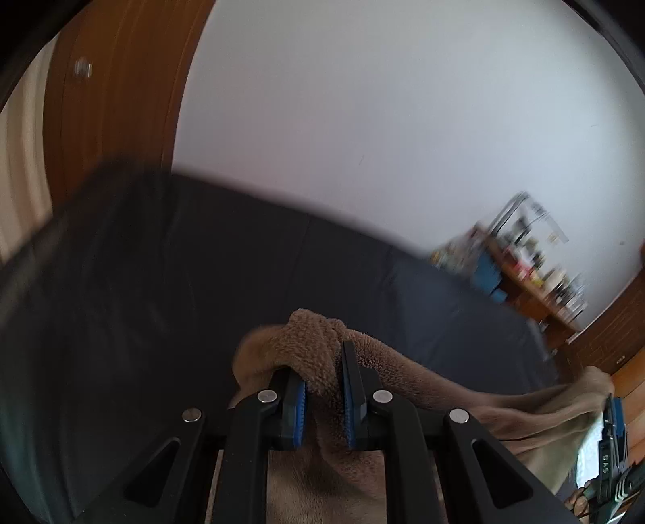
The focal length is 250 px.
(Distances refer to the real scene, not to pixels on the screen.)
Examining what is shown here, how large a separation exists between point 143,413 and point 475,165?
1.853m

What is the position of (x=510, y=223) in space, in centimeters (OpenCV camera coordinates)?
(144.1, -45.1, 150.0)

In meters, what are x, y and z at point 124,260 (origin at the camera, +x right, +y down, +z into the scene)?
(-0.269, -0.028, 0.248)

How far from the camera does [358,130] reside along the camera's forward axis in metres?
1.275

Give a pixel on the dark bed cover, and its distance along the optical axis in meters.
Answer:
(201, 282), 0.284 meters

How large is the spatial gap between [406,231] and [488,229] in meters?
0.680

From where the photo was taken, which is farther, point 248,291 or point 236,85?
point 236,85

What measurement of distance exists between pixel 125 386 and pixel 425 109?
65.54 inches

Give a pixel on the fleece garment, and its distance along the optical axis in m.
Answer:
(318, 355), 0.100 m

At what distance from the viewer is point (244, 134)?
1329mm

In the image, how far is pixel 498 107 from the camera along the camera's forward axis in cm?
98.1

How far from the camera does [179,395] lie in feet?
0.598

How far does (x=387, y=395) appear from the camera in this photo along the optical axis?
7.9cm

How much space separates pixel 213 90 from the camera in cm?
111.3

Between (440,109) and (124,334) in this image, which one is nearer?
(124,334)

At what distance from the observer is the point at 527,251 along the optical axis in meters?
1.543

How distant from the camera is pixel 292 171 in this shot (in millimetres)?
1488

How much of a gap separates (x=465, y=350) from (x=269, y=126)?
1.544 m

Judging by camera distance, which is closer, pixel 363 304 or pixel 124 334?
pixel 124 334

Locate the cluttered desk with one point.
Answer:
(531,258)
